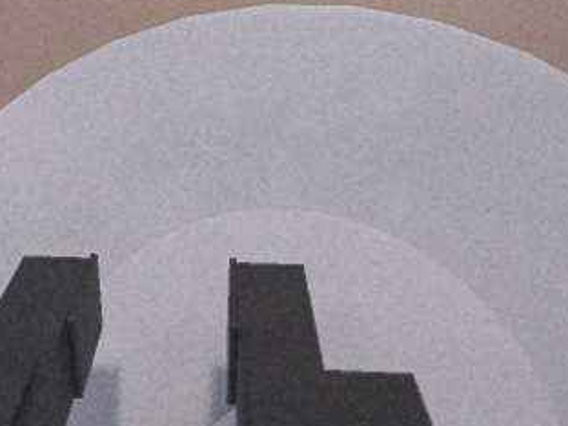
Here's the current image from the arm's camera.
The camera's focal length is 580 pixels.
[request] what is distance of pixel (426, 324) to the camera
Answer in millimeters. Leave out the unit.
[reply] 153
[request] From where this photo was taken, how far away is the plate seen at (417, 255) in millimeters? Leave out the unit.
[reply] 154
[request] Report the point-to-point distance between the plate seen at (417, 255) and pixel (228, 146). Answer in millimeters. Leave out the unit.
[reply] 55
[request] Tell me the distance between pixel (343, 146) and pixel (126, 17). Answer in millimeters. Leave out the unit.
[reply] 75
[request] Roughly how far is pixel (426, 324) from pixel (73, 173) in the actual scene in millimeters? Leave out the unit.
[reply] 97
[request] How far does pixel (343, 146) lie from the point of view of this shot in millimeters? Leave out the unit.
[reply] 150
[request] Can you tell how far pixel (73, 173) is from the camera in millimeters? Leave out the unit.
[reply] 149
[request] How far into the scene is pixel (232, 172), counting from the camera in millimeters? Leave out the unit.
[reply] 153
